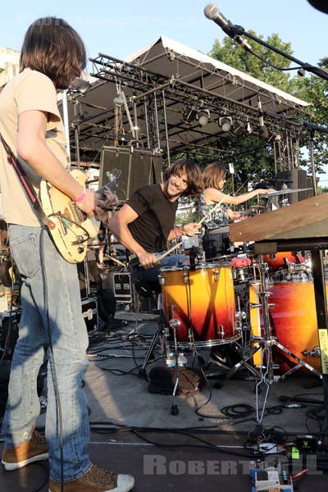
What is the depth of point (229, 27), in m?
2.33
